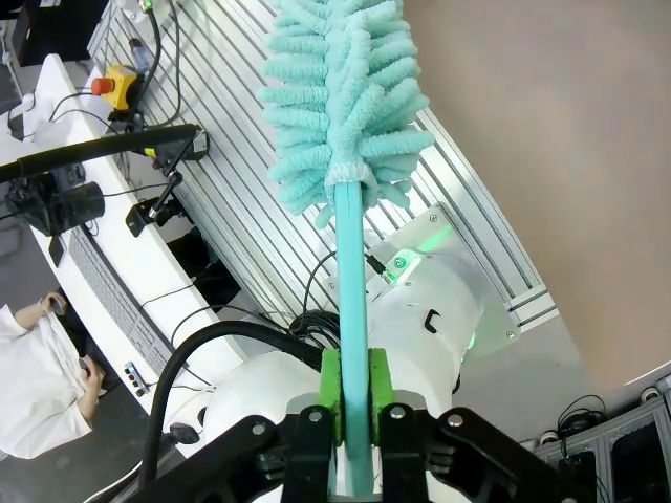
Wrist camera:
Query: From where this photo was taken, how far away is the spot at pixel (41, 476) in centimeters?
Result: 149.8 cm
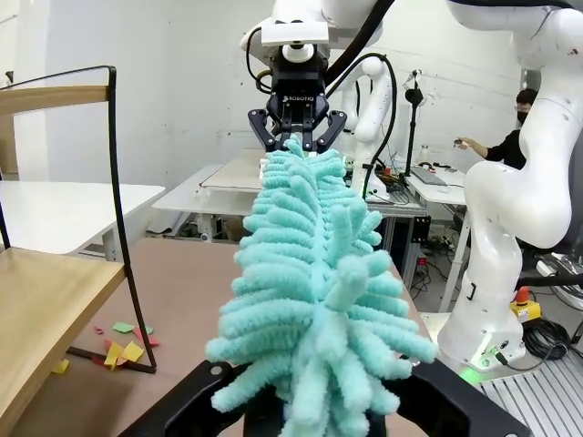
Query: From where this photo was taken, how far away is the spot at pixel (503, 116) in centimeters?
Result: 300.9 cm
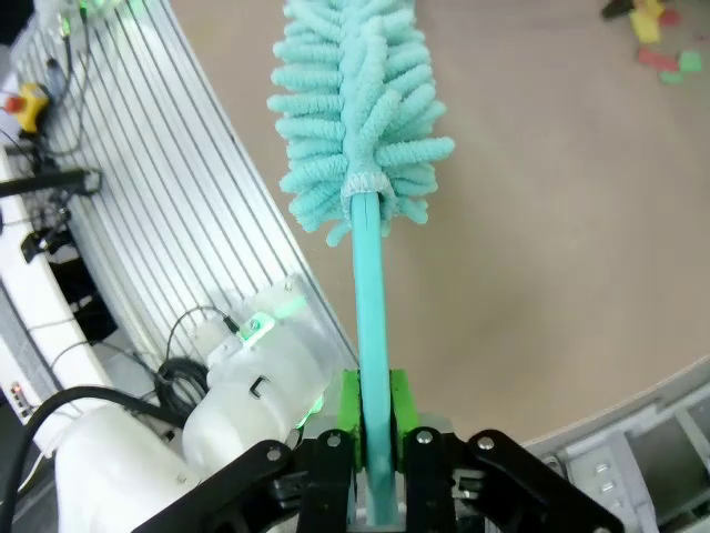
Query: From where this photo was taken, how far away is the spot at pixel (173, 148) in centimeters?
Result: 57.5 cm
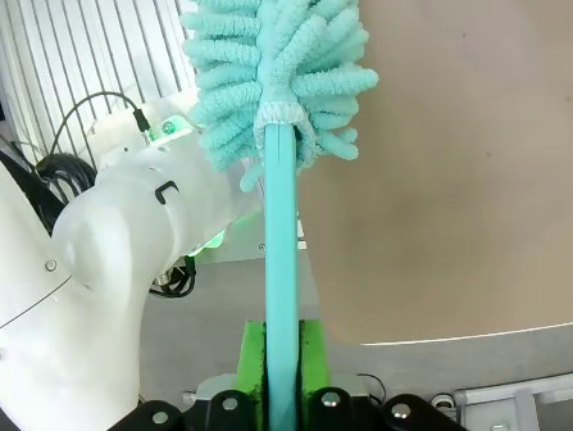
Query: From where this photo was taken, how far away is the spot at pixel (485, 86) in centimeters?
Result: 35.6 cm
